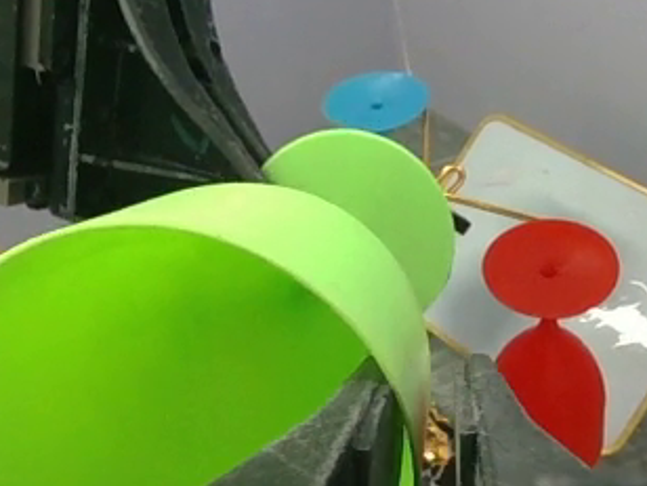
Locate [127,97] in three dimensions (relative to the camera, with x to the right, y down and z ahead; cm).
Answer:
(-6.3, -4.7, 28.6)

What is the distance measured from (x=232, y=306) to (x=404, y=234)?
105 mm

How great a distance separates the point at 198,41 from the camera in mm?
297

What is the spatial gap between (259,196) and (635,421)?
0.55 m

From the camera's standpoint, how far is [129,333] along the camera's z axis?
180mm

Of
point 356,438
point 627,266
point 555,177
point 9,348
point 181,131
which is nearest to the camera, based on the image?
point 356,438

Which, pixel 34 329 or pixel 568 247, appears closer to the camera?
pixel 34 329

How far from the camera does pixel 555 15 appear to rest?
78.3cm

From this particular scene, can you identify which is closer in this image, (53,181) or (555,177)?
(53,181)

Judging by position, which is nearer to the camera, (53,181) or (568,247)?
(53,181)

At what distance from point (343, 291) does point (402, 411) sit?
0.071 feet

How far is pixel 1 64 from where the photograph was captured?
0.28 m

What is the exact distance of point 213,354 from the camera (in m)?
0.19

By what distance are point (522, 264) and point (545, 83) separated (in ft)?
1.51

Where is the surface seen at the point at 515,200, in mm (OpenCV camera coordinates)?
(179, -39, 755)

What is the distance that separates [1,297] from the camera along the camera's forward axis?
0.511 feet

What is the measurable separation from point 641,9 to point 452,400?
37.9cm

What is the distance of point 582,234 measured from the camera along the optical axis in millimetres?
452

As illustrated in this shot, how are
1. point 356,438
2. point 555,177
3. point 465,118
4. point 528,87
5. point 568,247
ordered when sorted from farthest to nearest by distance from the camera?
point 465,118 → point 528,87 → point 555,177 → point 568,247 → point 356,438

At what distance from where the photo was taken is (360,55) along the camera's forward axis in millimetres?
1046

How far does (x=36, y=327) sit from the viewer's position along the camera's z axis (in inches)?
6.45

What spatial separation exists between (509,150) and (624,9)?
0.17 metres

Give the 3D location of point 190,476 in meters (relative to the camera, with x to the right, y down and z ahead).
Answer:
(-0.028, 0.050, 0.184)
